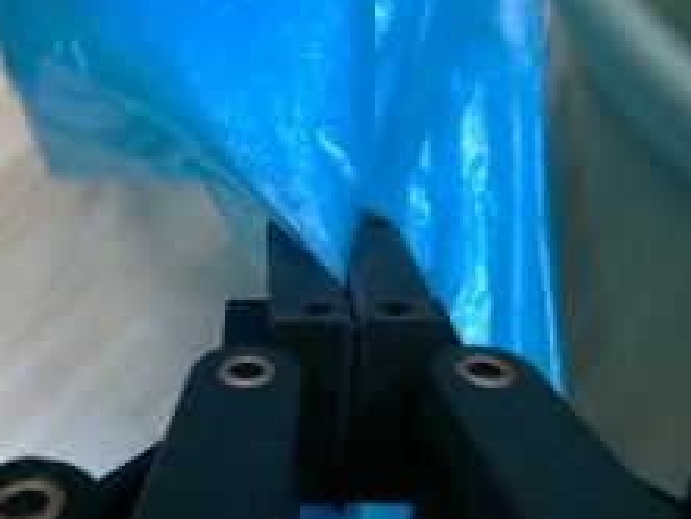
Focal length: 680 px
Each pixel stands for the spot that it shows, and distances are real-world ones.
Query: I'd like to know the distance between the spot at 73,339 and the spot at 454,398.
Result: about 10.4 in
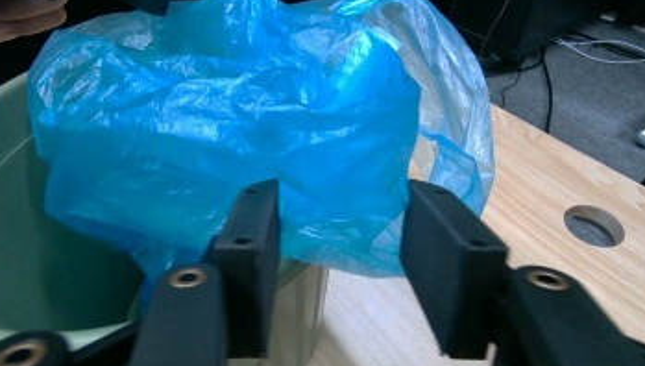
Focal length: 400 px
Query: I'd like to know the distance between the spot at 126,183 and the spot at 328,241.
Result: about 3.4 in
